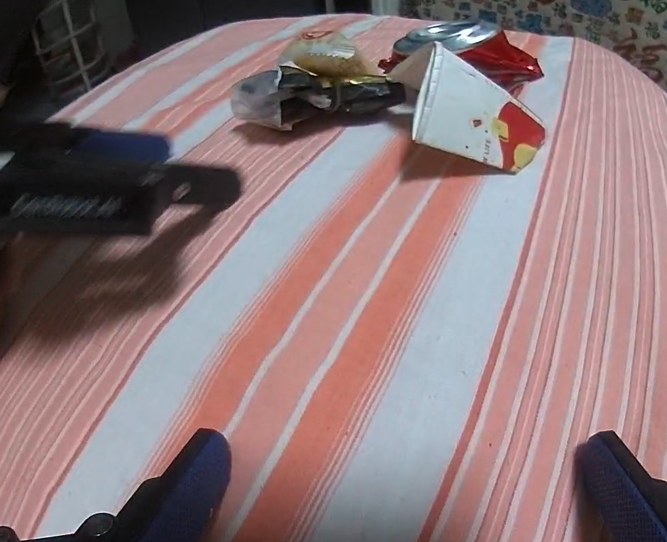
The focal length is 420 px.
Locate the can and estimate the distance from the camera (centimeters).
(463, 42), 19.9 cm

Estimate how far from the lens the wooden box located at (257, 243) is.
There isn't a wooden box in this view.

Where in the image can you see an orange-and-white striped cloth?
(477, 288)

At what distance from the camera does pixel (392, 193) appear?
Approximately 17.2 cm.

